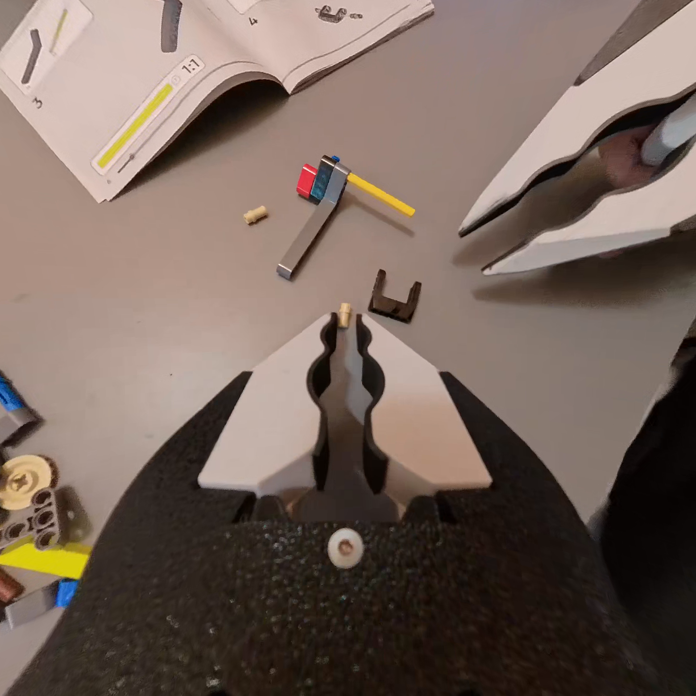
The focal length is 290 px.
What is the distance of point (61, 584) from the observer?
0.11 metres

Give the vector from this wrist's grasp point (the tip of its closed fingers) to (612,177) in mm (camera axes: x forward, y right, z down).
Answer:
(12, 150, -82)

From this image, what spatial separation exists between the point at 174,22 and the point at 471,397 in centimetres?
23.3

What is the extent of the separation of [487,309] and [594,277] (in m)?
0.08

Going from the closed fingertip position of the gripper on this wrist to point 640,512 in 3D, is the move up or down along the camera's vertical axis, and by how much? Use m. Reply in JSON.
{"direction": "down", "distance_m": 0.101}

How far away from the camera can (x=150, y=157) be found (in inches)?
5.93

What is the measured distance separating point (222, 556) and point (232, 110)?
0.727ft

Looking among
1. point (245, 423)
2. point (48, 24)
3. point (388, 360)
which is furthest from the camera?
point (48, 24)

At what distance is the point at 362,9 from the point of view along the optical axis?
0.664 feet

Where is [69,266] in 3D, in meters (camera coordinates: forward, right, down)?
(0.142, -0.136, -0.040)

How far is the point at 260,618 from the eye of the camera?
0.139ft

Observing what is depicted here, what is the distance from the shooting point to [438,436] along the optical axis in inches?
2.94

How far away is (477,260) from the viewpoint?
0.570ft

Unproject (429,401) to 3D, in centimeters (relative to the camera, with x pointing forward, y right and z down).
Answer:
(8.5, 2.4, 1.6)

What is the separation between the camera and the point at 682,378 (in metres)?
0.19

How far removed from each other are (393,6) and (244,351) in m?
0.26

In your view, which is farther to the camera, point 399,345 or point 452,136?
point 452,136

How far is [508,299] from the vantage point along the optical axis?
0.17 metres

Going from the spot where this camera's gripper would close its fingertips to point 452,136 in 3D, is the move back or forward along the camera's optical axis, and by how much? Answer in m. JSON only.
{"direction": "forward", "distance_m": 0.039}

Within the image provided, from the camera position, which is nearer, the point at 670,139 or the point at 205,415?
the point at 205,415

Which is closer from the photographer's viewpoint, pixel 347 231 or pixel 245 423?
pixel 245 423

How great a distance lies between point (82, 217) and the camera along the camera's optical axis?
0.15m

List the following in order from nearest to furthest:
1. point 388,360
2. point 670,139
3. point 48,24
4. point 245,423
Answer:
1. point 245,423
2. point 388,360
3. point 670,139
4. point 48,24

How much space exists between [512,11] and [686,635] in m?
0.40

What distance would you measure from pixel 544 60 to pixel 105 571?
14.05 inches

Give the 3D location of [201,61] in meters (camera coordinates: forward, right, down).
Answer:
(0.149, -0.074, -0.146)

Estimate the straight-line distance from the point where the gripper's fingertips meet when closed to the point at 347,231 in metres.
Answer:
0.05
